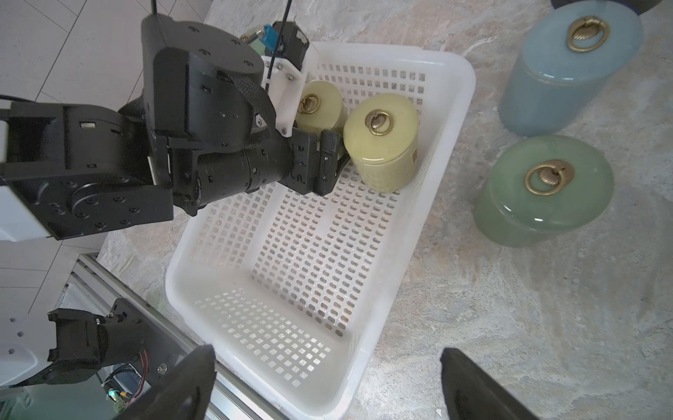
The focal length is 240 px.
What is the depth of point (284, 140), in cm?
27.1
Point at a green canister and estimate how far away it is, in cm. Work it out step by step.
Position in the image: (548, 187)
Edges: (523, 140), (557, 234)
Size in pixels = sqrt((557 - 523)^2 + (234 - 140)^2) = 100 px
Real size ≈ 7.9 cm
Distance = focal length * real size / size in pixels = 240 * 7.9 / 100 = 19.0 cm
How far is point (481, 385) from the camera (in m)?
0.072
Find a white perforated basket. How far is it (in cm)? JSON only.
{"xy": [288, 267], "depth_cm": 36.5}
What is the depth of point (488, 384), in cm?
7.2
